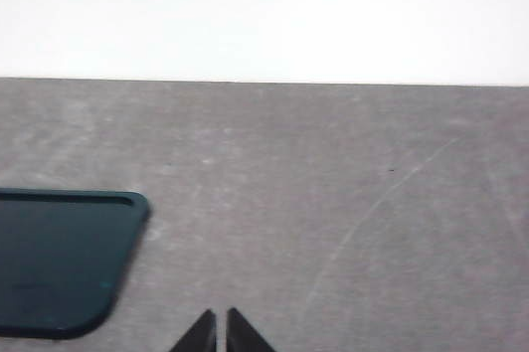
In this image, how far are the gripper's fingertips from the dark tray at <3, 259>?
A. 50.4 cm B. 26.2 cm C. 97.1 cm
=> B. 26.2 cm
